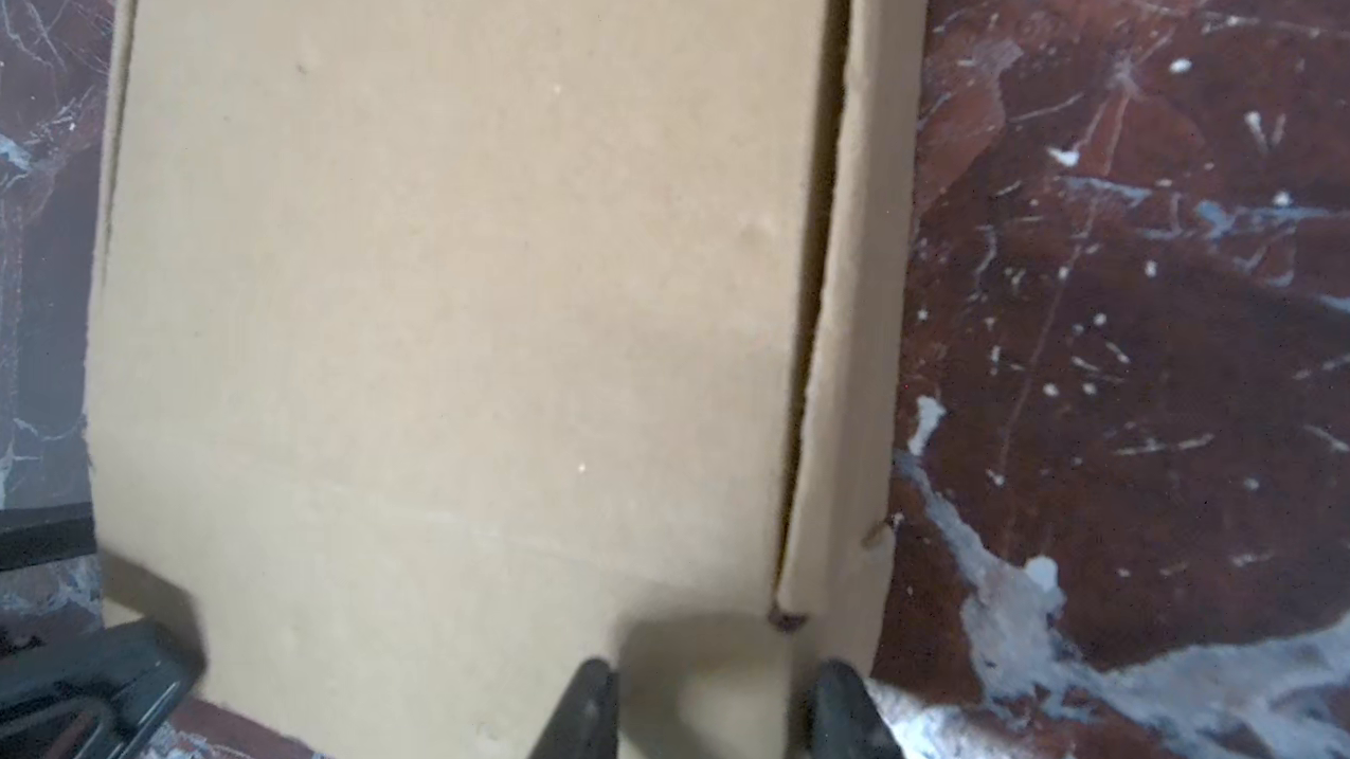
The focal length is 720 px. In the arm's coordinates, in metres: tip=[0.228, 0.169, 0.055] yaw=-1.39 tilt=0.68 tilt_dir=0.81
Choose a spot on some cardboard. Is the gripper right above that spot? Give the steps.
Cardboard: at (501, 250)
Spot straight below the gripper: (696, 695)
Offset right in the image ≈ -0.029 m
Offset up in the image ≈ 0.056 m
Image right, in the arm's axes = (cos(yaw), sin(yaw)) = (cos(-1.39), sin(-1.39)) = (0.180, -0.984)
Image up, in the arm's axes = (-sin(yaw), cos(yaw)) = (0.984, 0.180)
Move = offset right × image right + offset up × image up = -0.029 × (0.180, -0.984) + 0.056 × (0.984, 0.180) = (0.050, 0.039) m
Goal = tip + move = (0.228, 0.169) + (0.050, 0.039) = (0.278, 0.208) m
Distance to move = √(0.050² + 0.039²) = 0.063 m
Lined up (within 0.02 m)? 0.063 ≥ 0.02, so no
